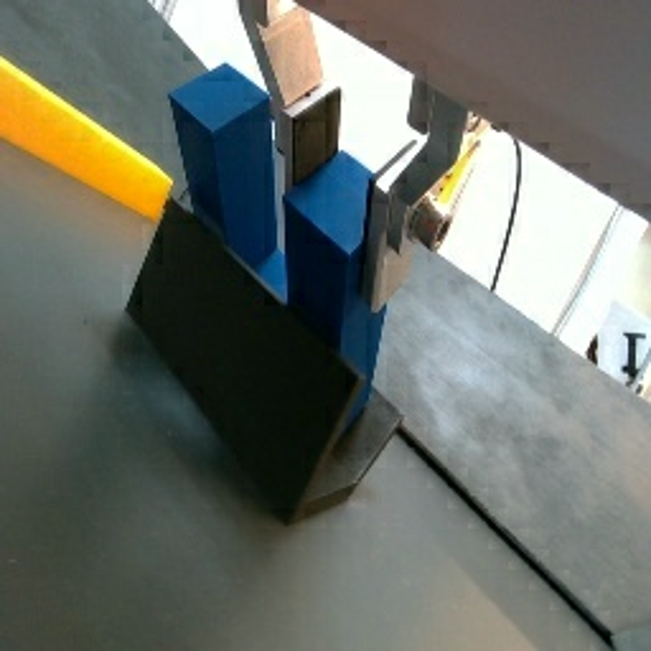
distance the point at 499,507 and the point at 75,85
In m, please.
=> 0.508
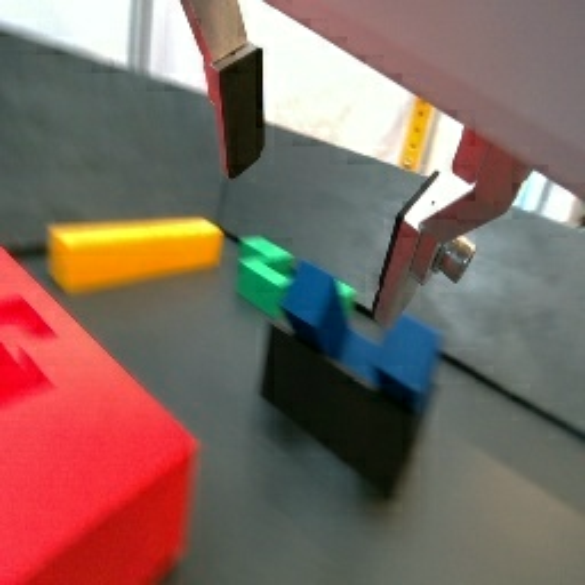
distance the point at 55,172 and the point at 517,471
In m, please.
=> 0.522
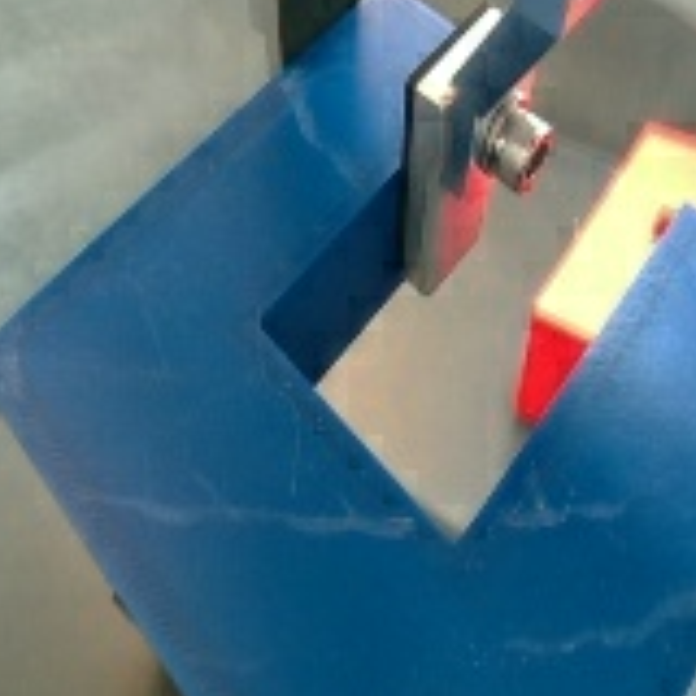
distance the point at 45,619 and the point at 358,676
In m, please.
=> 0.228
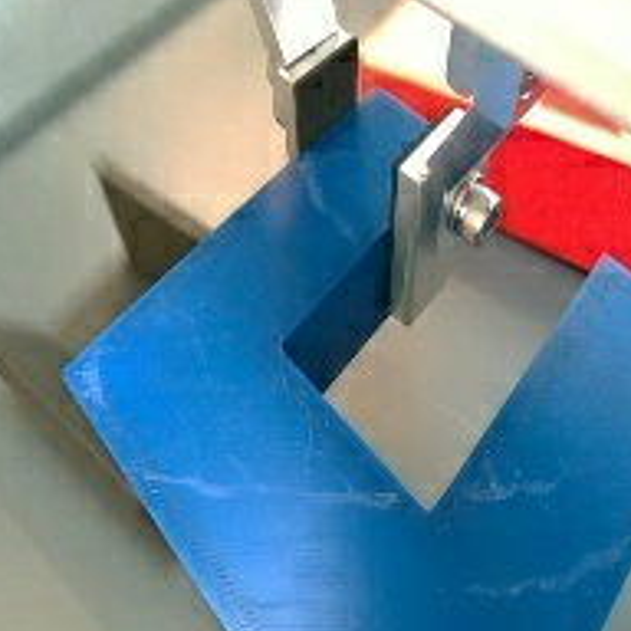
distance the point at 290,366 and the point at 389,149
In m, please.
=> 0.055
